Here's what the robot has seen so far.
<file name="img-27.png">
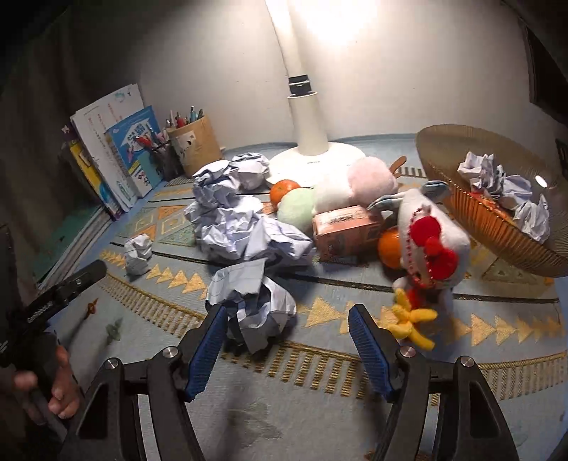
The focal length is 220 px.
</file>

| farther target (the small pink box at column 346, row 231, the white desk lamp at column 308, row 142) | The white desk lamp |
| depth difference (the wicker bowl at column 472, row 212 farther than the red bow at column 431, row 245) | 0.9 inches |
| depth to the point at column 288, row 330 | 6.3 inches |
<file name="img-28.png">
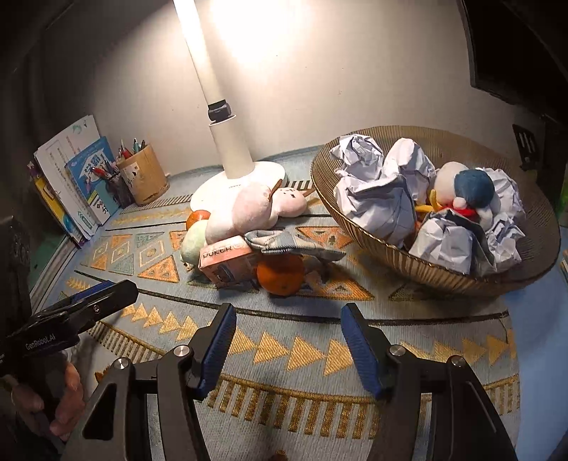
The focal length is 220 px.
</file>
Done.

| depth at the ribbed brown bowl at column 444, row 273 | 3.6 inches |
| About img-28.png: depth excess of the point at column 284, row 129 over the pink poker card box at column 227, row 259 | 6.4 inches |
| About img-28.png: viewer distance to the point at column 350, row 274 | 7.4 inches |
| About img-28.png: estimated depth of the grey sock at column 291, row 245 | 5.2 inches |
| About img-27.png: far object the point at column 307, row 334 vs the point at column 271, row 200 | The point at column 271, row 200 |
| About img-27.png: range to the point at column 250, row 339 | 5.4 inches |
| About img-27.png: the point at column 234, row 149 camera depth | 17.9 inches |
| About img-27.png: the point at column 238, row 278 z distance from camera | 5.8 inches |
